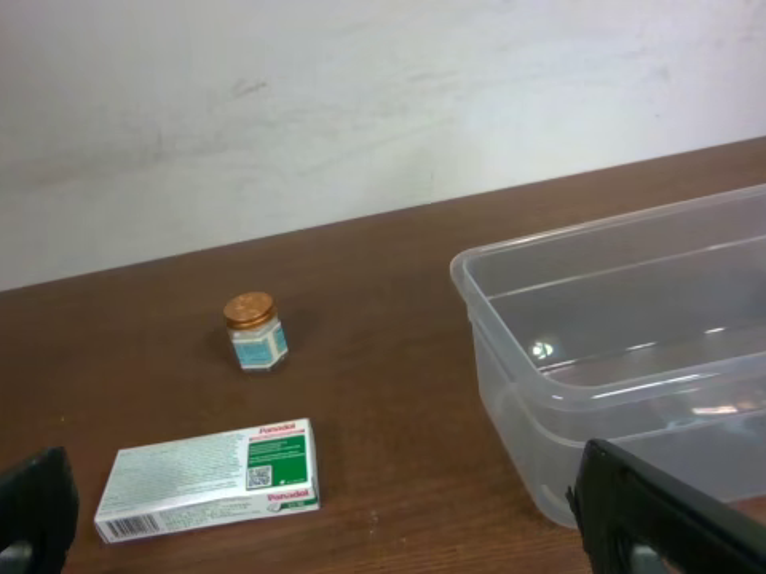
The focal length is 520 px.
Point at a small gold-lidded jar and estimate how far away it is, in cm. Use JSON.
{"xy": [252, 318], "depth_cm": 38.8}
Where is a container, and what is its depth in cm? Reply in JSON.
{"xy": [656, 311], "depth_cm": 32.1}
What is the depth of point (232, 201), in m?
0.62
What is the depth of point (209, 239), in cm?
64.1
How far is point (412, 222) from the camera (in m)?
0.59
